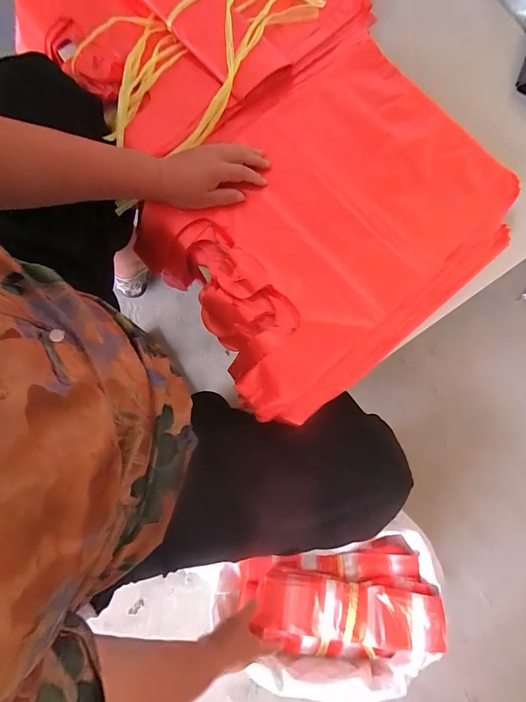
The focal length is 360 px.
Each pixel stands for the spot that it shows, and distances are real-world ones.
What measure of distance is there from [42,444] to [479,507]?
1.067 metres

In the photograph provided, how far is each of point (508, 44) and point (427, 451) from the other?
990 mm

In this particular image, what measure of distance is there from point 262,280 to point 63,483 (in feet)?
1.048

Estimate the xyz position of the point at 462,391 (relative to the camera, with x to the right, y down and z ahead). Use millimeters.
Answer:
(564, 105, 961)

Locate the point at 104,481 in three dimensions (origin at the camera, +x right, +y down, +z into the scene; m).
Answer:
(-0.117, 0.096, 0.289)

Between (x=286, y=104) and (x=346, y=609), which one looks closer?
(x=286, y=104)

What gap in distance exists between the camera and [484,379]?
986mm

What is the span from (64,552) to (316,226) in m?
0.465

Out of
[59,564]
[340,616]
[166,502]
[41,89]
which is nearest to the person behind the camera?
[59,564]

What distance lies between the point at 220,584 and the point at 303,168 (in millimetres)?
718

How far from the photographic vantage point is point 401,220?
20.22 inches

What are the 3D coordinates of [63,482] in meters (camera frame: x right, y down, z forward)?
(-0.128, 0.083, 0.251)

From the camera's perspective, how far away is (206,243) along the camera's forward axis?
510 mm

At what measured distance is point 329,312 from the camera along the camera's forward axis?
0.495 meters

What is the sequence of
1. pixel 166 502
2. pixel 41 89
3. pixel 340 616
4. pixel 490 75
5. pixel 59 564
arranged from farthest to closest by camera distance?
pixel 490 75, pixel 340 616, pixel 41 89, pixel 166 502, pixel 59 564

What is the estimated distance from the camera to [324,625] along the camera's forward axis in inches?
24.89

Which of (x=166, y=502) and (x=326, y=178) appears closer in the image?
(x=166, y=502)

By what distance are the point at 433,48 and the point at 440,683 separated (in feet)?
4.904

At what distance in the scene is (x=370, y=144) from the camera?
0.525 metres

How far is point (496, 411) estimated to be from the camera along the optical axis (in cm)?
99.5

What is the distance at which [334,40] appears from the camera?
0.552 meters

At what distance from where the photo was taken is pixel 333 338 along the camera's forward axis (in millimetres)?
489

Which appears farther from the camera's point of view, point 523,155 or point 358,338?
point 523,155
